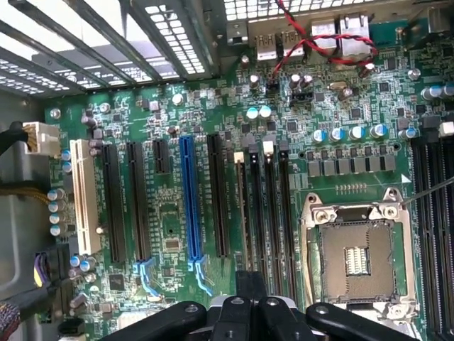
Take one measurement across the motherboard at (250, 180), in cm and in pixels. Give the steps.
Actual size: about 27.8 cm
Edges: (52, 181), (418, 180)
Size in pixels = sqrt((418 - 52)^2 + (181 - 180)^2) = 366 px
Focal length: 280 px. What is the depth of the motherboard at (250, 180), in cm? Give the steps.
Distance = focal length * actual size / size in pixels = 280 * 27.8 / 366 = 21.3 cm
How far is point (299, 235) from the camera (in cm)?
20.5
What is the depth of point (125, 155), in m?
0.219
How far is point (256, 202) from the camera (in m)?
0.207
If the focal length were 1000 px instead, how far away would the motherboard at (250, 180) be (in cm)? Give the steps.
Distance = focal length * actual size / size in pixels = 1000 * 27.8 / 366 = 76.0 cm
